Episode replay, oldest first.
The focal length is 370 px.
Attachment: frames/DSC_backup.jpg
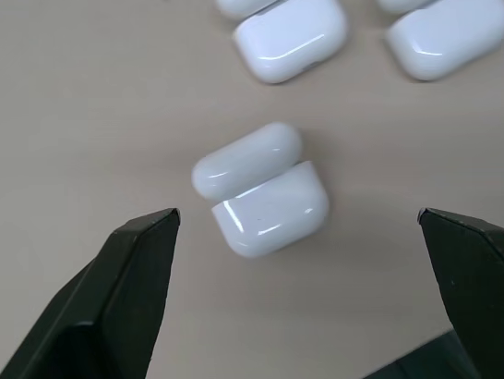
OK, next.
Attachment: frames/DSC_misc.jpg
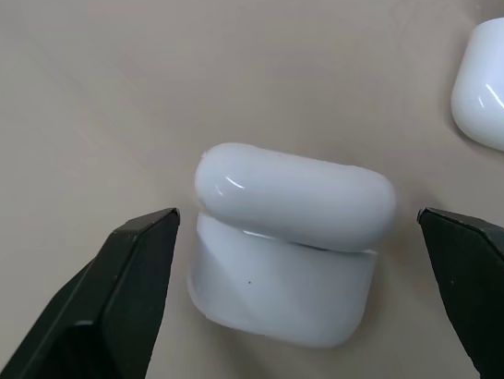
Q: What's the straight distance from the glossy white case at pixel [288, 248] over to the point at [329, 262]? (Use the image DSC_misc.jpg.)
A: 1.1 cm
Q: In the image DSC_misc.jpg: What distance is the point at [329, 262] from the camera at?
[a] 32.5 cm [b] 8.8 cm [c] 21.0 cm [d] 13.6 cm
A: b
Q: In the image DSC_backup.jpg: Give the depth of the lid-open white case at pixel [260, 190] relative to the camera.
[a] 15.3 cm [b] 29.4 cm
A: a
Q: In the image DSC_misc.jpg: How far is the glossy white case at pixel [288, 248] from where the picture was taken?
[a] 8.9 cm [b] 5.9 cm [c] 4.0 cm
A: a
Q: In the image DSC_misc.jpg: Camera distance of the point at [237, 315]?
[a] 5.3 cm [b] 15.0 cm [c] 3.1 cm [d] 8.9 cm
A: d
